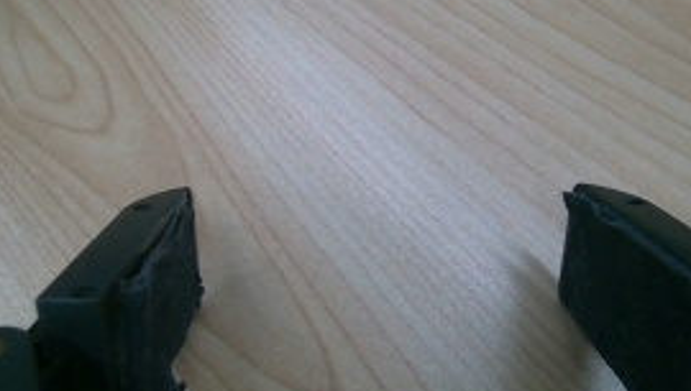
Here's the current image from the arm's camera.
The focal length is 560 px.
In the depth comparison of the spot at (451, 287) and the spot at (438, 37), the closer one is the spot at (451, 287).
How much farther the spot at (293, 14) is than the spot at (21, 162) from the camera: 0.023 m.
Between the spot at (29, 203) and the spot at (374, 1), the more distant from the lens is the spot at (374, 1).
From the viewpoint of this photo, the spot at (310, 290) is 0.110 m away.
